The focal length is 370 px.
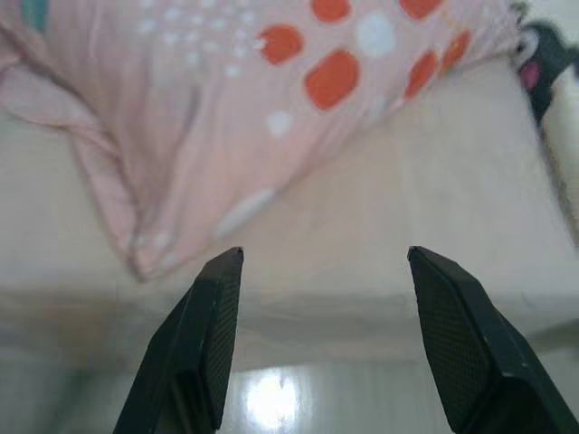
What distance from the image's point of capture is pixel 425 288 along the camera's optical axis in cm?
9.9

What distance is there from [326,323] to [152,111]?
29.2cm

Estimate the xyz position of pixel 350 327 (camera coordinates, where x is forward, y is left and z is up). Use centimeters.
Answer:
(44.6, -7.3, -13.7)

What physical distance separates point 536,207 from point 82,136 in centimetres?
55.2

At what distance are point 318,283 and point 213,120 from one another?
19.3cm

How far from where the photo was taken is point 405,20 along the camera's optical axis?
1.338 feet

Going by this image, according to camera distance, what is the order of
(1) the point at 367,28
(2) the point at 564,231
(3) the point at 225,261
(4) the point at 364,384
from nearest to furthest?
(3) the point at 225,261, (1) the point at 367,28, (2) the point at 564,231, (4) the point at 364,384

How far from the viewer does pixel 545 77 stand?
1.835 feet

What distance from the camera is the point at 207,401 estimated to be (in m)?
0.071

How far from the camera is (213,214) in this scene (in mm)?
315

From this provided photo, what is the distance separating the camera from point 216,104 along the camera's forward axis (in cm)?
31.4

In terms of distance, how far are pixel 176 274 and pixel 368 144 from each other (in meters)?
0.279

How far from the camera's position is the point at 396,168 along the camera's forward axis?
1.516ft

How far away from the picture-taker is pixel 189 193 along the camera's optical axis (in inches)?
11.97

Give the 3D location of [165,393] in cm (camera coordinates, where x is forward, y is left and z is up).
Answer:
(6.3, 2.1, -3.1)

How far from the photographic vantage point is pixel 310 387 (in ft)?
2.256

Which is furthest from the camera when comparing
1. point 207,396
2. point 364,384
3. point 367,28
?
point 364,384

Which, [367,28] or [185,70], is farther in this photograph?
[367,28]

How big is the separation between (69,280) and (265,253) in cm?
18.3

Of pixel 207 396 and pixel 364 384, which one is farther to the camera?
pixel 364 384

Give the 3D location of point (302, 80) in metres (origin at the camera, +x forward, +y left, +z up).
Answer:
(0.345, -0.012, 0.125)

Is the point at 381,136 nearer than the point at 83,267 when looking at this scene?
No

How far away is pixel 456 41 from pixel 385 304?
33.5cm
